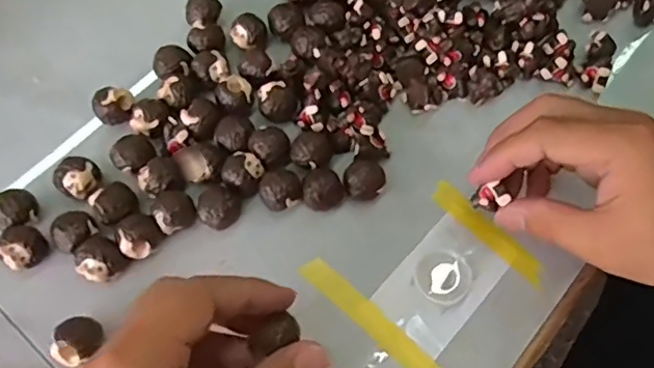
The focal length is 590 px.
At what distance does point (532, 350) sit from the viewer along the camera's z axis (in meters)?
0.331

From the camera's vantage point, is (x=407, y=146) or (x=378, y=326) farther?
(x=407, y=146)

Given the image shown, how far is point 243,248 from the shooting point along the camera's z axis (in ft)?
1.166

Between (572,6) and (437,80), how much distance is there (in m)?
0.127

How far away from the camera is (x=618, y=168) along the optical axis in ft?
0.912

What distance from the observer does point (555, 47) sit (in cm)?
39.3

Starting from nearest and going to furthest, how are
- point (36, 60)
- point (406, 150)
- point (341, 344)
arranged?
point (341, 344)
point (406, 150)
point (36, 60)

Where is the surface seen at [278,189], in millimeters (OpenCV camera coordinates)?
(-28, 3, 349)

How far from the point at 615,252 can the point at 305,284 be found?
16.9 cm

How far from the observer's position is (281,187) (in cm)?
35.0

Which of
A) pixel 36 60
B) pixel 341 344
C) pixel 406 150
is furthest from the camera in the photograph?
pixel 36 60

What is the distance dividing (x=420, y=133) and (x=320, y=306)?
13.1 cm

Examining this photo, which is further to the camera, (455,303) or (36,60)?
(36,60)

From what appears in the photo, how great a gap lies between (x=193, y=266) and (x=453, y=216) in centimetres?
16.0

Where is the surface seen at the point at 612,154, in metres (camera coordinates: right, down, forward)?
(0.139, -0.014, 0.278)

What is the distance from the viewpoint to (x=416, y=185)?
1.217ft

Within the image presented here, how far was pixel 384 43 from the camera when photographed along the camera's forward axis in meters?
0.397

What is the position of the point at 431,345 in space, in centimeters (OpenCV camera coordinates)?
(5.9, 9.1, 32.8)

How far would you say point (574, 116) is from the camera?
0.297 meters

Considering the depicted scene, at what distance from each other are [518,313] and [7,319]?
11.44 inches

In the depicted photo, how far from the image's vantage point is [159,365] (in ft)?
0.778

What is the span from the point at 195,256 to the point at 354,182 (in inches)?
4.08

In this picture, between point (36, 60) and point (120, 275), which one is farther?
point (36, 60)
